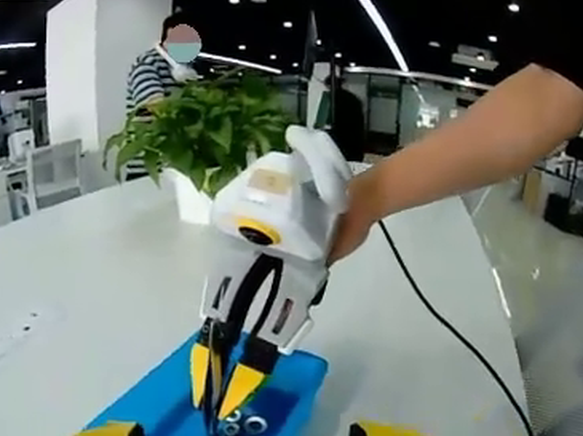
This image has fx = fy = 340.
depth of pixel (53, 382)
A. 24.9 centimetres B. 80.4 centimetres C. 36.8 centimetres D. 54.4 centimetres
A
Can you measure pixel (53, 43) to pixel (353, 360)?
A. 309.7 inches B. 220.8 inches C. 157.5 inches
C
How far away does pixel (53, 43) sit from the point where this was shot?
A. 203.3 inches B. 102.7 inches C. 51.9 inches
B
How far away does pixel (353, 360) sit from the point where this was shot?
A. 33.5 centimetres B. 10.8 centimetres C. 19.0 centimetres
A
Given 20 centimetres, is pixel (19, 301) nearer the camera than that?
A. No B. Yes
A
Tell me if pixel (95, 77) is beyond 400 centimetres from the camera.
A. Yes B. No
B
